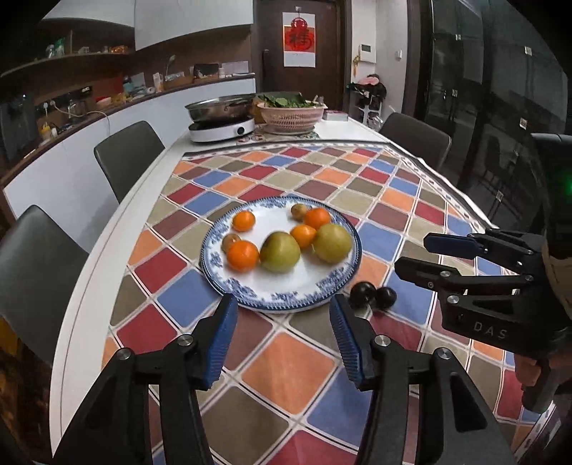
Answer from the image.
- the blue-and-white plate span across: 0.214 m
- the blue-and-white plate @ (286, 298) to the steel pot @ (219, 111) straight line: 0.647 m
